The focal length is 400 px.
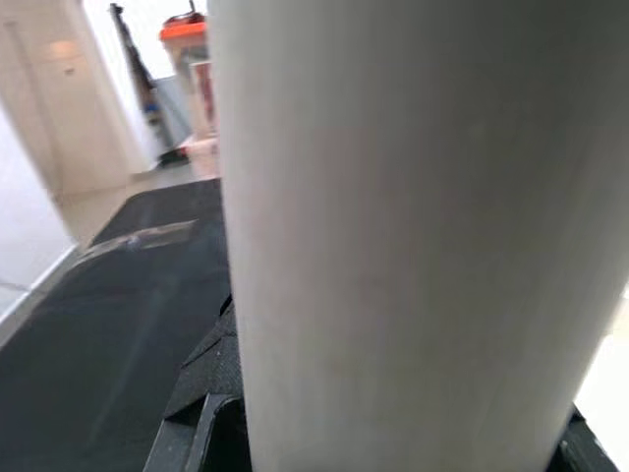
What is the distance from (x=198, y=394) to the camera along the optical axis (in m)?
0.062

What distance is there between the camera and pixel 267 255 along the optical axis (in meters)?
0.050

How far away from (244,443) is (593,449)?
54 millimetres

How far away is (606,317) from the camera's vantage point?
0.171ft

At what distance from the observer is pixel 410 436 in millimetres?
56

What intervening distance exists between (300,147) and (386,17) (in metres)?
0.015

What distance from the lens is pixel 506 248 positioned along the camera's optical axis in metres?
0.044

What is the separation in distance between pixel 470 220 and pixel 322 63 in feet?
0.073

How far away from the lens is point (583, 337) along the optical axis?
0.170 ft

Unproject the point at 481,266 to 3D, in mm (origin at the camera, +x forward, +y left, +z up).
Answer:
(44, -19, -4)

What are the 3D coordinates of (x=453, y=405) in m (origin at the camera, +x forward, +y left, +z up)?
(0.054, -0.019, -0.023)

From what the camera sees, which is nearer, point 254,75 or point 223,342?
point 254,75

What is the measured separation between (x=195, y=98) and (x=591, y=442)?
107.1cm

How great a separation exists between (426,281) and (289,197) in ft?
0.060

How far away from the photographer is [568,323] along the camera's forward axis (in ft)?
0.162

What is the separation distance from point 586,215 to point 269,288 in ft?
0.123

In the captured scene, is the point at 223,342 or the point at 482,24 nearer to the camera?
the point at 482,24

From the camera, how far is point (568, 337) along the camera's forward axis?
0.051m

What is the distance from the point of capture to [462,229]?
0.141 ft

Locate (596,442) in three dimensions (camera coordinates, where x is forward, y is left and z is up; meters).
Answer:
(0.062, -0.044, -0.033)
